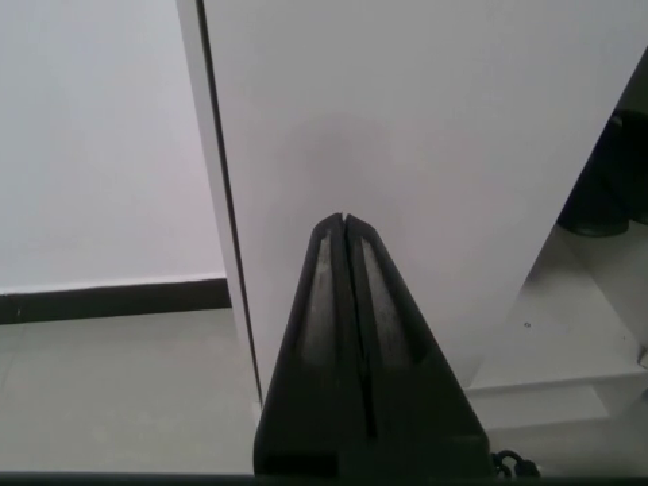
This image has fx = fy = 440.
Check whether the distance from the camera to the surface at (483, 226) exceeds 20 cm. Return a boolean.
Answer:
true
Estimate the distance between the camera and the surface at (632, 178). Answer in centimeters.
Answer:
43.0 cm
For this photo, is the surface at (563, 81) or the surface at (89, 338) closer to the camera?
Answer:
the surface at (563, 81)
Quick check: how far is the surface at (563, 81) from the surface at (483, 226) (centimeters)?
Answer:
10.3 cm
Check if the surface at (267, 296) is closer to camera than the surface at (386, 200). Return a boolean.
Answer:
false
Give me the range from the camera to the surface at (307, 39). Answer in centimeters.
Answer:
19.8 cm
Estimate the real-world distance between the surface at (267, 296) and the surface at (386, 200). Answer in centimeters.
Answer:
11.0 cm
